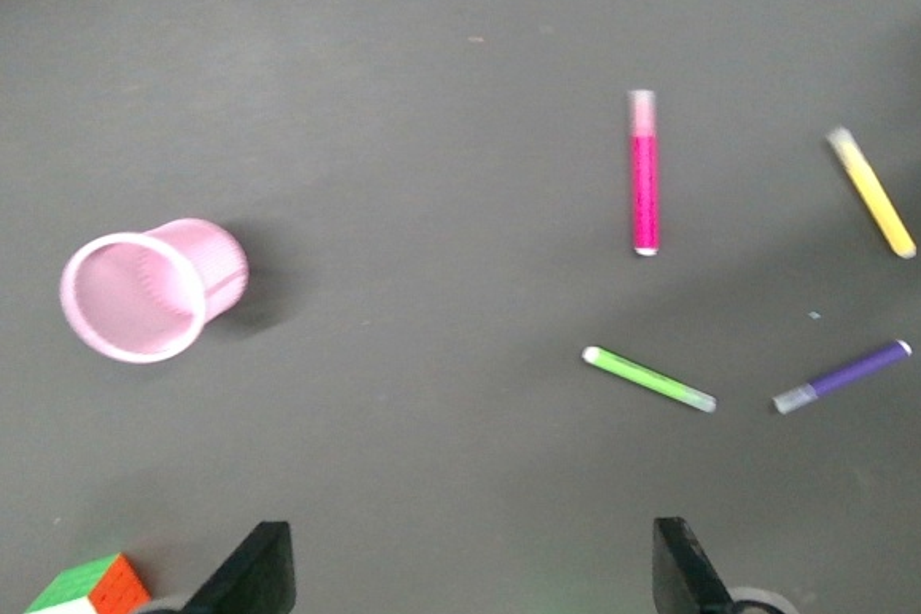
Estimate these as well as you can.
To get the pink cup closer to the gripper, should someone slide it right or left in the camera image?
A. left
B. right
B. right
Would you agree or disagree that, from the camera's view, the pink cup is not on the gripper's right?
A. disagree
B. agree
B. agree
